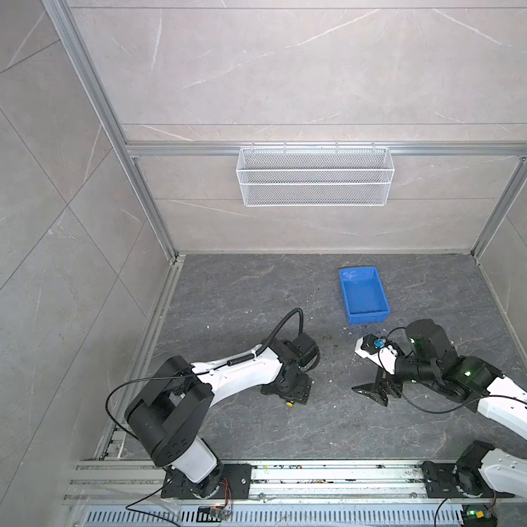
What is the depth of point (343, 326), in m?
1.03
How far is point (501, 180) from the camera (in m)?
1.04
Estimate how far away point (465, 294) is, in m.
1.11
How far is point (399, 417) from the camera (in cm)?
84.9
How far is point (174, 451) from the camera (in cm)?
45.8
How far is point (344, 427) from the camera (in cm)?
83.3
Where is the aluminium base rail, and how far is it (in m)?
(254, 491), 0.737 m
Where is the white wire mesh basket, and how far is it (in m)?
(362, 178), 0.905 m
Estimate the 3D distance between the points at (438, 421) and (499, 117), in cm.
85.2
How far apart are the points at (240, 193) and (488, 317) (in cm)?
88.3
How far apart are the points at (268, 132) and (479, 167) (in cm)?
66.3
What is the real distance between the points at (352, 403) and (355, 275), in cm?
44.6
